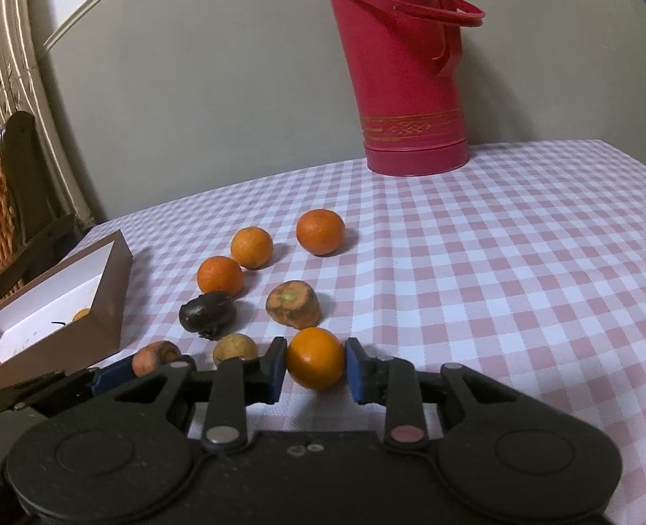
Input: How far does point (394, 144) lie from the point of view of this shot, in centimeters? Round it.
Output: 37cm.
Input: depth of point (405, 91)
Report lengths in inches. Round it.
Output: 13in.
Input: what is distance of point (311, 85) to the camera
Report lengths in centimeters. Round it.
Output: 47cm.
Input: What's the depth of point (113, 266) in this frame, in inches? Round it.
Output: 12in.
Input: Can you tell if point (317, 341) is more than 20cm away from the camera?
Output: Nope.
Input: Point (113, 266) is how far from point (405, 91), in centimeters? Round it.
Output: 40cm.
